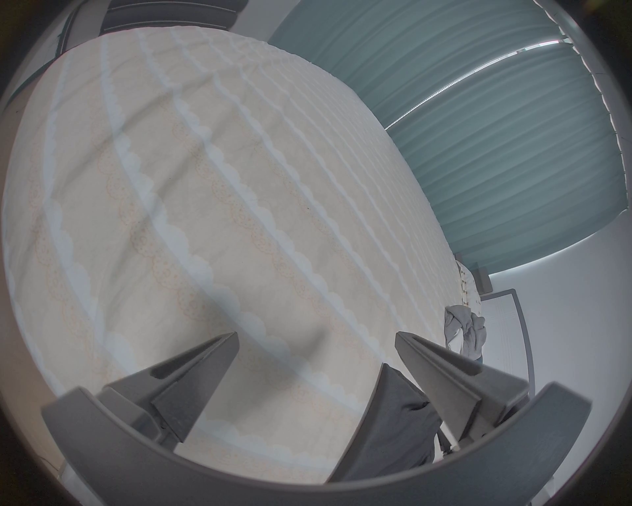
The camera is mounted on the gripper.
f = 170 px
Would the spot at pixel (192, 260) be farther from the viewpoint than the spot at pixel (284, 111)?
no
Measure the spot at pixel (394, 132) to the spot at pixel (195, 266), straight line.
1.628 m
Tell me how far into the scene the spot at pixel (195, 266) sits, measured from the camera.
0.108 m
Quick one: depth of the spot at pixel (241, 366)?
0.105 m
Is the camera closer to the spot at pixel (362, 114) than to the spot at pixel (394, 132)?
yes
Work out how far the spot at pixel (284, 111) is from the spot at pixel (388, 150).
0.650 m
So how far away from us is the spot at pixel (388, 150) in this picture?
0.691 m
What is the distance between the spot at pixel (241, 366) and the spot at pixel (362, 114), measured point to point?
0.976 m
